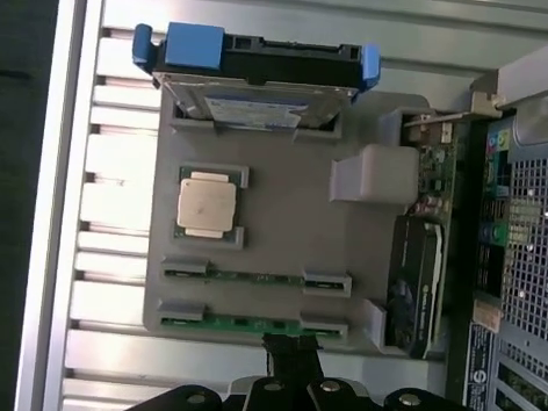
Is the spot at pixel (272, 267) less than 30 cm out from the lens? no
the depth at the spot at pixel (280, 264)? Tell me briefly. Approximately 36.8 cm.
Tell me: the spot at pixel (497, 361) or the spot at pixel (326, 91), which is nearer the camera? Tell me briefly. It looks like the spot at pixel (326, 91) is nearer.
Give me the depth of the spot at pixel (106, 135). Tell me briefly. About 37.0 cm from the camera.
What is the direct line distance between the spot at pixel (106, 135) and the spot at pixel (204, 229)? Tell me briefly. Estimated: 11.5 cm.
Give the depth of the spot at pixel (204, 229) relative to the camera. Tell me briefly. Looks like 35.3 cm.
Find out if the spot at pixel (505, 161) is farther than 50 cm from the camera no
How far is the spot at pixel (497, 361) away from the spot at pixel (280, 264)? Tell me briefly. Approximately 18.1 cm.
